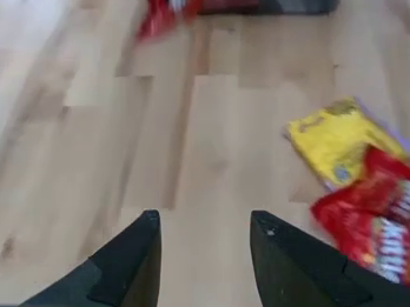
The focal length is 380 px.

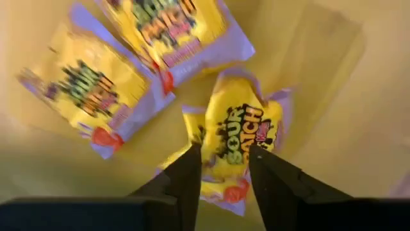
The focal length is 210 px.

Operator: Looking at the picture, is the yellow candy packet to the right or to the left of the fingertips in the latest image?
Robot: left
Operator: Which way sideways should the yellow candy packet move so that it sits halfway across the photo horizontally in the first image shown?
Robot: left
